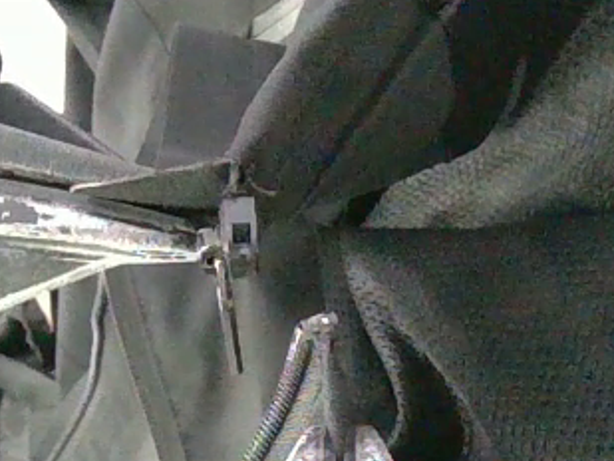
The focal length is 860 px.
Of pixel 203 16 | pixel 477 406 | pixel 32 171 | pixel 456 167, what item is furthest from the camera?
pixel 203 16

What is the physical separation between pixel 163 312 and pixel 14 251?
138 millimetres

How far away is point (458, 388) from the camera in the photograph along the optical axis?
0.639 ft

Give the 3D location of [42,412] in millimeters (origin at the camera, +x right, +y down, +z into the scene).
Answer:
(-172, 120, 564)

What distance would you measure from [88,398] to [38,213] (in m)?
0.30

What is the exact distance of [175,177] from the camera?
140 millimetres

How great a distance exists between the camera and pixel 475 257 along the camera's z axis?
21.7 centimetres

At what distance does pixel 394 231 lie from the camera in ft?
0.80

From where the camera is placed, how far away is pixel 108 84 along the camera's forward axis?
40.4 centimetres

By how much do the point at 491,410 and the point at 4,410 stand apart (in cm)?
49.0

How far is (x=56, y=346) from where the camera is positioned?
517mm

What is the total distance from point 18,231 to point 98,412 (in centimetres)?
30.8

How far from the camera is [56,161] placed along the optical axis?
143mm

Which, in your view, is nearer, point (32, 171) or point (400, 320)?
point (32, 171)

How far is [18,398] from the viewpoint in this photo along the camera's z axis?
58.0 centimetres

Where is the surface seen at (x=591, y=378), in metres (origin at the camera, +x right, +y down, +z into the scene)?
(0.060, 0.031, 0.176)

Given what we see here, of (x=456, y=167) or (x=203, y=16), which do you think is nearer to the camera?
(x=456, y=167)
